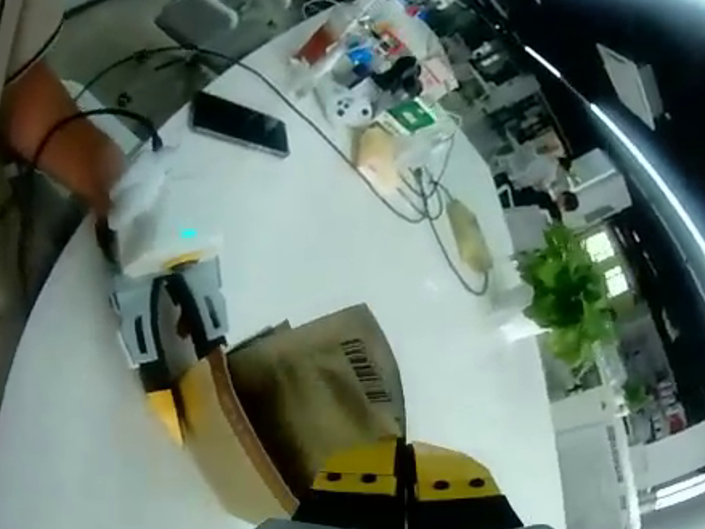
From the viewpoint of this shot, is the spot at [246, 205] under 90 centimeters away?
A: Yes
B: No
A
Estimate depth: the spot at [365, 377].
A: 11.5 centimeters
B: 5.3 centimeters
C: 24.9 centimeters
A
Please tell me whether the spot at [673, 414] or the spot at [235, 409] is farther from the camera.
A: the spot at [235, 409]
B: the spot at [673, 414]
B
